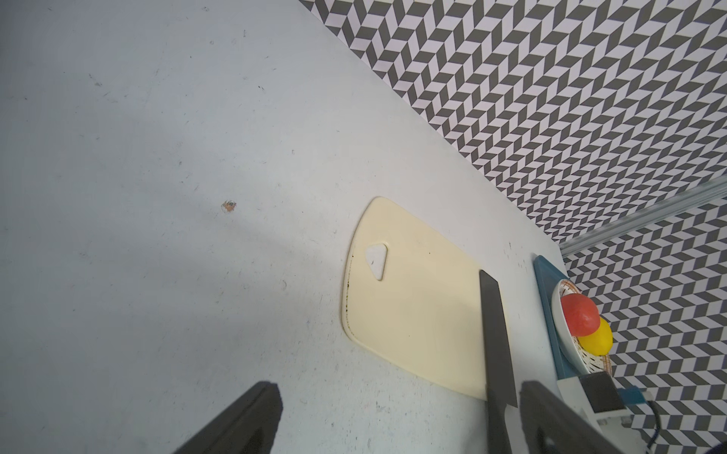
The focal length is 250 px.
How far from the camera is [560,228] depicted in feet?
2.54

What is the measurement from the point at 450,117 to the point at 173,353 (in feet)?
1.87

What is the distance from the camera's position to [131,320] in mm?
144

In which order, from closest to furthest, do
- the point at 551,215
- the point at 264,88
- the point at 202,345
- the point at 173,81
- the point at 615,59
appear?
the point at 202,345
the point at 173,81
the point at 264,88
the point at 615,59
the point at 551,215

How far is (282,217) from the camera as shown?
0.23m

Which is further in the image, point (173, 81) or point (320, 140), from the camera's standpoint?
point (320, 140)

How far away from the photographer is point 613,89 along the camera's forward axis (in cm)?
47.5

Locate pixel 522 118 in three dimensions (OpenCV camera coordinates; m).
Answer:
(0.312, -0.228, 0.535)

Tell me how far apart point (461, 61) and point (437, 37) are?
0.199 ft

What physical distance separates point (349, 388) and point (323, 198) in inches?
6.79

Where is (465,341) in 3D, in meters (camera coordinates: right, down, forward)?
(0.116, 0.127, 0.323)

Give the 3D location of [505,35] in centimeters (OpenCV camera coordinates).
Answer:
(22.3, -31.6, 43.2)

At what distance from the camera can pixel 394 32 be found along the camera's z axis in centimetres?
43.9

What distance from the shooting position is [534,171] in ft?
2.07

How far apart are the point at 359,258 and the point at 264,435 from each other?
0.19 m

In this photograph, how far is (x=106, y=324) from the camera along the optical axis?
0.14 m

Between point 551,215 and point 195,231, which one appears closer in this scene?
point 195,231

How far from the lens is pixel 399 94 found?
1.684 ft

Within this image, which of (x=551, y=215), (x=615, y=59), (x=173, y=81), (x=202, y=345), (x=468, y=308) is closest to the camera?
(x=202, y=345)

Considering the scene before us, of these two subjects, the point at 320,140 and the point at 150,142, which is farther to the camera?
the point at 320,140

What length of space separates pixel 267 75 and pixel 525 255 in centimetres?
61.3

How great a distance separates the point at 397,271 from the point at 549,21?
0.46 meters

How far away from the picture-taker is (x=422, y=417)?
24.2 cm
